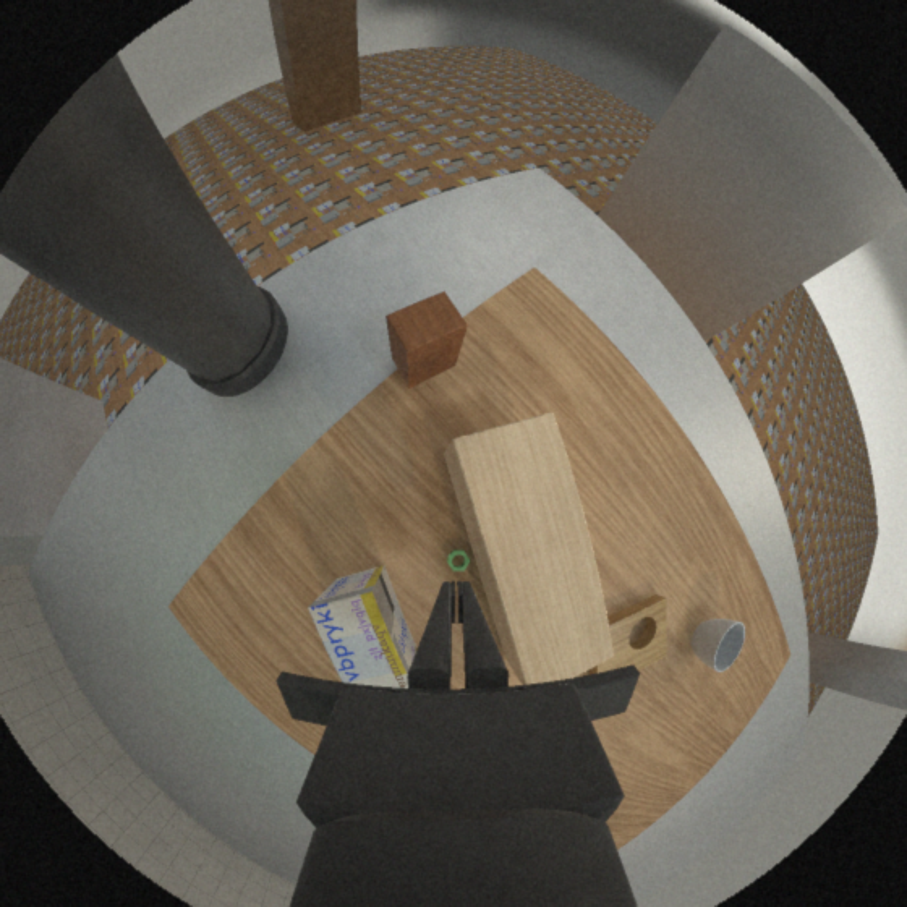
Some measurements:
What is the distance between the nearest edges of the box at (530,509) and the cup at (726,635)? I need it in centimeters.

13.8 centimetres

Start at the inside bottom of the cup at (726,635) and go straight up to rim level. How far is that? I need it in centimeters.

3.6 centimetres

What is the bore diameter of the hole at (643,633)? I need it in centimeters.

2.9 centimetres

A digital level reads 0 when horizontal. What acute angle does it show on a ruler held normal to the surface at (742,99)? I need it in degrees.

0 degrees

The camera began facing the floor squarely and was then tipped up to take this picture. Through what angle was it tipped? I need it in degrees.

10 degrees

